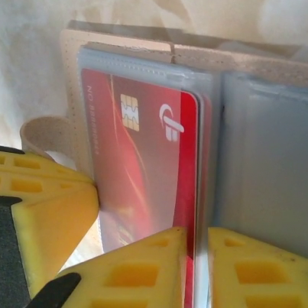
Q1. Should you shift left or right to be lined up with the red card at pixel 150,163?
A1. Left.

Q2. How far is it, along the gripper's heading, from the fingertips to the red card at pixel 150,163?
A2. Roughly 1.2 cm.

